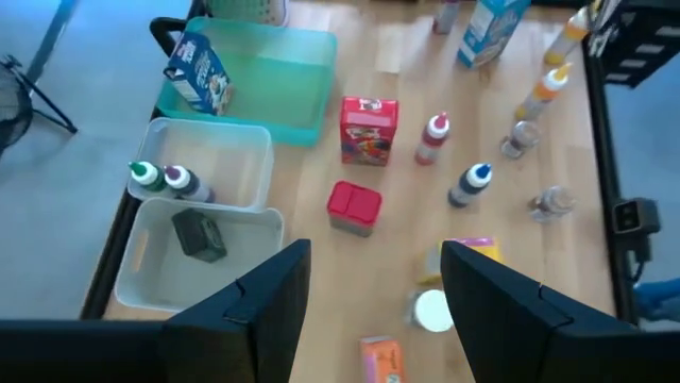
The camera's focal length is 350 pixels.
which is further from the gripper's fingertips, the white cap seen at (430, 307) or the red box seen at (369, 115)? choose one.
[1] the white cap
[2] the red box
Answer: [2]
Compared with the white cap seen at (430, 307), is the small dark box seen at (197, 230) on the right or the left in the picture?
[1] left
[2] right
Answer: [1]
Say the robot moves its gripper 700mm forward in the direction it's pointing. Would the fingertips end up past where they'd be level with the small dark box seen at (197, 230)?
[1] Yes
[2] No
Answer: [1]
